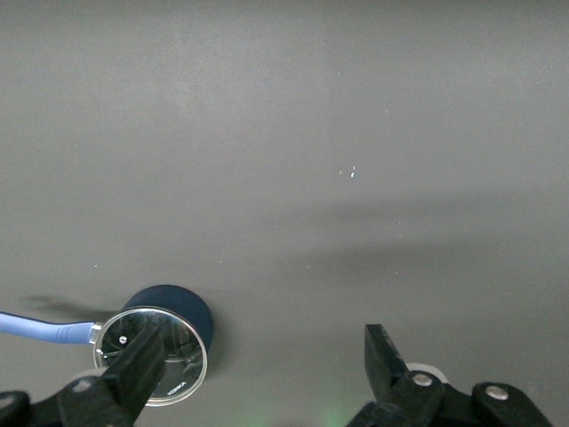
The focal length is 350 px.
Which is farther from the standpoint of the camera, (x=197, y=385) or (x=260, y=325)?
(x=260, y=325)

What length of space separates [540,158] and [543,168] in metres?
0.017

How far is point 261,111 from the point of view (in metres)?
0.510

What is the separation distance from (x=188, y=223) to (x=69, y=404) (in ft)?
1.546

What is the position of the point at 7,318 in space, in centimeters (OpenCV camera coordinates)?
(-41.9, 15.1, 51.2)

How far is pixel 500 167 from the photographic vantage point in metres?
0.530

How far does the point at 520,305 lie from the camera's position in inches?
23.33

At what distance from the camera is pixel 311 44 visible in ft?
1.594

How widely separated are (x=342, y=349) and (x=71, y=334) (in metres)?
0.443

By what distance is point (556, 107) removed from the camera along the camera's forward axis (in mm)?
507

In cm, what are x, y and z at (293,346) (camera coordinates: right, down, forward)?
(1.2, 23.0, 61.4)

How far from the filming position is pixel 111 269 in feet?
1.892

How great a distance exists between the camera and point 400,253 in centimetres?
56.8

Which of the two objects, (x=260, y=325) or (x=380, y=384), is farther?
(x=260, y=325)

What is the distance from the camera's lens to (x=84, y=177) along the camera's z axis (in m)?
0.536

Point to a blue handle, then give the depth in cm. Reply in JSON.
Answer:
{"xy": [36, 328], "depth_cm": 51.1}

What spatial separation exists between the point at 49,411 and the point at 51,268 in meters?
0.578

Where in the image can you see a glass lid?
[183,366]
